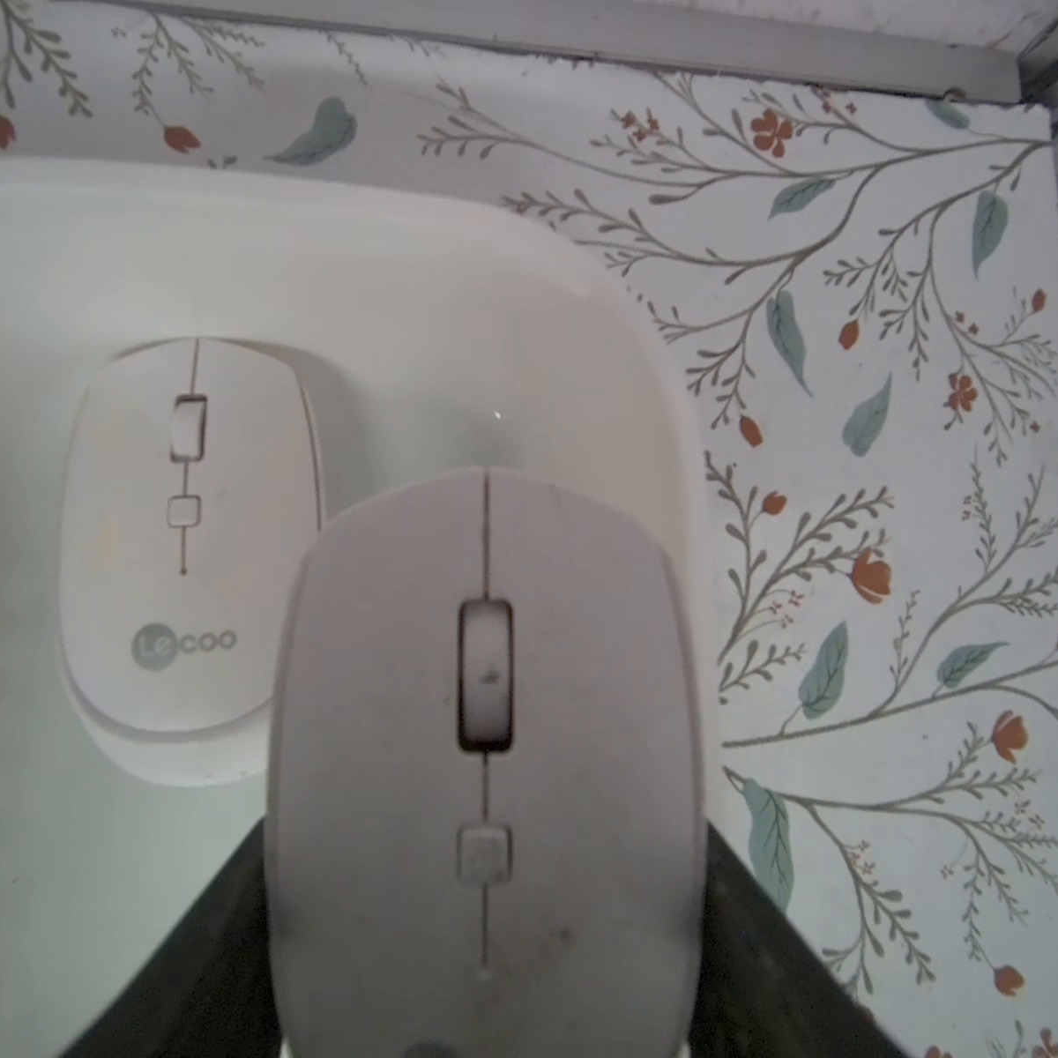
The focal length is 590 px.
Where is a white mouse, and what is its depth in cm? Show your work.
Location: (483, 857)
Edge pixels: (271, 763), (700, 763)
Size in pixels = 700 - 271 = 429 px
True size ≈ 5.5 cm
Distance = focal length × true size / size in pixels = 590 × 5.5 / 429 = 7.6 cm
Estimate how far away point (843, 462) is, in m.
0.20
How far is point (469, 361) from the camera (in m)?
0.17
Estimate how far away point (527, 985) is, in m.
0.07
